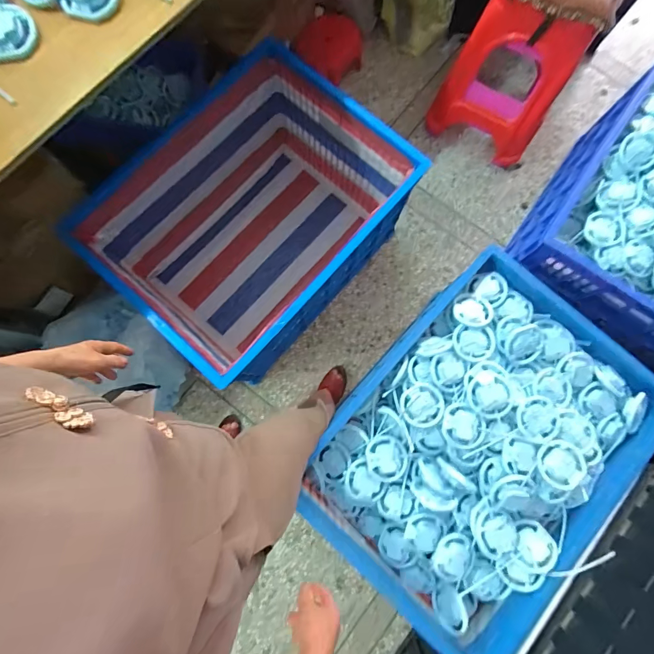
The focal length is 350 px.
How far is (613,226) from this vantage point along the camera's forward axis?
1009 millimetres

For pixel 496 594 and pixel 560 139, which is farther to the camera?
pixel 560 139

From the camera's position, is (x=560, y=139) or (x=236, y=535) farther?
(x=560, y=139)

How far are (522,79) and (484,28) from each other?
2.151 ft

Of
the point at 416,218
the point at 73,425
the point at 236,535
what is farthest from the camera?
the point at 416,218

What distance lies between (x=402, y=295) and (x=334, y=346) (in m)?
0.331

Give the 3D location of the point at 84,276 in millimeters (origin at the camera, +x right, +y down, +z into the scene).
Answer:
(-832, -173, 1200)

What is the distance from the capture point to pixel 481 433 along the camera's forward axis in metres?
0.842

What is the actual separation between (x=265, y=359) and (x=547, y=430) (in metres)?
0.802

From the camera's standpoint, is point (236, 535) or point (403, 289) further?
point (403, 289)

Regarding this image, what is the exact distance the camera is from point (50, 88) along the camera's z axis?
0.631 m

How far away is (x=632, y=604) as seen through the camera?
67.9cm

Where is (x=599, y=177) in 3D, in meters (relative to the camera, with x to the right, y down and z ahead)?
(0.827, -0.456, 1.064)

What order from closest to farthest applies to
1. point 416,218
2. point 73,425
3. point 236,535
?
point 73,425 < point 236,535 < point 416,218

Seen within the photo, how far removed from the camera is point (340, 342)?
4.367 feet

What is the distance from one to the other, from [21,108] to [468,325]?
1028mm

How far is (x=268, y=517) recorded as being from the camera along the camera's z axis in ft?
1.518

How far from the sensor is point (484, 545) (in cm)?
80.9

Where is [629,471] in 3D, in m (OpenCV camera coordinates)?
(0.756, 0.362, 0.874)

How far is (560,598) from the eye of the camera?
78.6 cm

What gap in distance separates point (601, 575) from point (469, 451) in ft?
1.180

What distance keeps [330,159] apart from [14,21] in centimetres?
87.0

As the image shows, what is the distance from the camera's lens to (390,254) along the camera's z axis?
1.394 metres
